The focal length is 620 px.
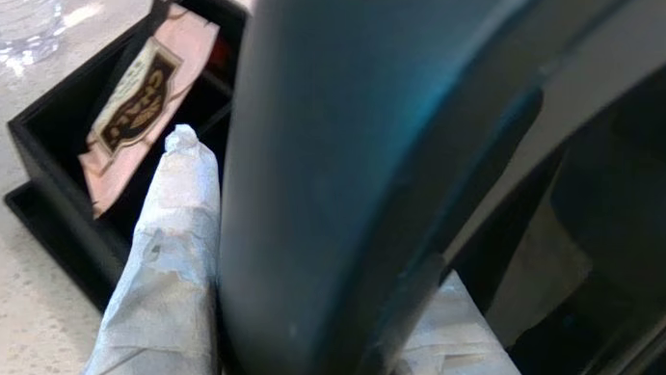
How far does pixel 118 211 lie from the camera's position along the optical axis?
0.244 metres

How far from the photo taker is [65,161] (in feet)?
0.939

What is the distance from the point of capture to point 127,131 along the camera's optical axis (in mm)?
254

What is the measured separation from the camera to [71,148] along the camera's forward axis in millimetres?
298

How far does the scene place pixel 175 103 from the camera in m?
0.241

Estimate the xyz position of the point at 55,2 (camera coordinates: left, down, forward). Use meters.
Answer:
(0.193, -0.130, 0.415)

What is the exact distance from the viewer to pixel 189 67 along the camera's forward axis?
0.803 ft

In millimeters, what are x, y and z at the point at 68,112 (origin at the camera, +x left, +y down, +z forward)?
(130, -38, 293)

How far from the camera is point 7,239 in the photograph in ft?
1.008

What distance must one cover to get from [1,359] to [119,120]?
0.122m

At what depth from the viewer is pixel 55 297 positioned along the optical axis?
285 millimetres

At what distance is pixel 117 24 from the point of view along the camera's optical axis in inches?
17.68

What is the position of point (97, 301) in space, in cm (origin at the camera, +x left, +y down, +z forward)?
(10.9, 5.2, 27.4)
